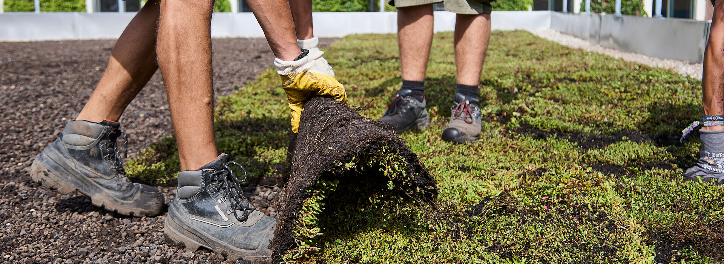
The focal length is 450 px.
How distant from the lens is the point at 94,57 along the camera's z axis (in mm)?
7910

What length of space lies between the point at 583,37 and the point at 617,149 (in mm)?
8950

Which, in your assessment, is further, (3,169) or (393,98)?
(393,98)

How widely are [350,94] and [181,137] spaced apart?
2786 mm

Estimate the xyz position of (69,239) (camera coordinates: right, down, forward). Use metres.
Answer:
(-1.28, 0.47, 1.96)

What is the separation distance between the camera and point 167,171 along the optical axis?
2.71 metres

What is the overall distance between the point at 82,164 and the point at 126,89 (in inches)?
15.8

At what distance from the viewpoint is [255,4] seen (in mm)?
1698

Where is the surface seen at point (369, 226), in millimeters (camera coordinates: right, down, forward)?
(31, 397, 1876)

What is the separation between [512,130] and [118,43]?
252cm

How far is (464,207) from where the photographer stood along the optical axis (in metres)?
2.06

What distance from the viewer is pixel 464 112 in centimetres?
305

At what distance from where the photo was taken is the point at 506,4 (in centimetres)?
1658

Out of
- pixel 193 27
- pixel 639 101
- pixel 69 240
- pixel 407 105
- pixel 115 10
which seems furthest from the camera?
pixel 115 10

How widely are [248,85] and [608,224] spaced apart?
13.9 ft

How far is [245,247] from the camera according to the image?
175 cm

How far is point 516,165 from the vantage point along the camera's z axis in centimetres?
254

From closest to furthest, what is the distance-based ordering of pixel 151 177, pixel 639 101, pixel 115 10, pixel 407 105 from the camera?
1. pixel 151 177
2. pixel 407 105
3. pixel 639 101
4. pixel 115 10

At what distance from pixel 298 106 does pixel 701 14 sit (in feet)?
43.0

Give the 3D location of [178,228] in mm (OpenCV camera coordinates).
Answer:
(-755, 397, 1842)

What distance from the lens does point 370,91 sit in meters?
4.54

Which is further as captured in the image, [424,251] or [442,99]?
[442,99]

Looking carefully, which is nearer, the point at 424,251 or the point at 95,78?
the point at 424,251
